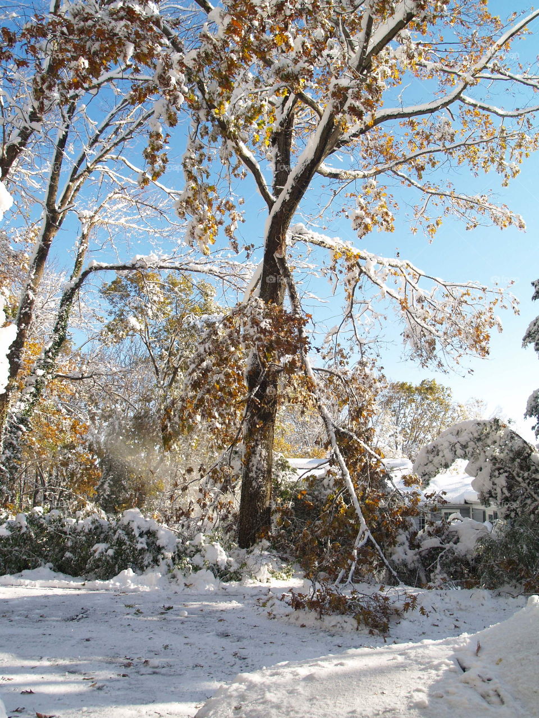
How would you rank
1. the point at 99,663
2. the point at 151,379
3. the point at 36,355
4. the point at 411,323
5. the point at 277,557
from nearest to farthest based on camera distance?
1. the point at 99,663
2. the point at 277,557
3. the point at 411,323
4. the point at 36,355
5. the point at 151,379

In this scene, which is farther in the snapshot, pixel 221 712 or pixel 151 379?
pixel 151 379

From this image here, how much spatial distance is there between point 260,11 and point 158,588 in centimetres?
687

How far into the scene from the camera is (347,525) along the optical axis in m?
6.05

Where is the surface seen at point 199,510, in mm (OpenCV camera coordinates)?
(-2519, 5473, 16859)

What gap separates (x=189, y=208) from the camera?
604 cm

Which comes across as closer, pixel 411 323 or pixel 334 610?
pixel 334 610

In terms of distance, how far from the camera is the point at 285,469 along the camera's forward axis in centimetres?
1140

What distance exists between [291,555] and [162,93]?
6.68 metres

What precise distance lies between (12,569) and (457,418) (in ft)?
94.4

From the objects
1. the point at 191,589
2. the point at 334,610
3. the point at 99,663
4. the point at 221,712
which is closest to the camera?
the point at 221,712

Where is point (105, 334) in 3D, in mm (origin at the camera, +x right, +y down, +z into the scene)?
(-5013, -748, 14328)

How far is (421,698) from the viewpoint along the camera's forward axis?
1.77 m

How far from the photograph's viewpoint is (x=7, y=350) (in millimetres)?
4039

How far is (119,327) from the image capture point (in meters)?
14.5

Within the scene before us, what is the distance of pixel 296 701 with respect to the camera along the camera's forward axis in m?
1.95

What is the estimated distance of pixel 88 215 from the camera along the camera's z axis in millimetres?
12211

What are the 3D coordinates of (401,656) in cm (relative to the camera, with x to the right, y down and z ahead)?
(64, 144, 227)

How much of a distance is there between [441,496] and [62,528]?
5815mm

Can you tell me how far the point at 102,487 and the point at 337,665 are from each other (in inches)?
616

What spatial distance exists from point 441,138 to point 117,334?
996cm

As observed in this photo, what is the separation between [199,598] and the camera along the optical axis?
5.59m

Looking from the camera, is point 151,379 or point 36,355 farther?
point 151,379
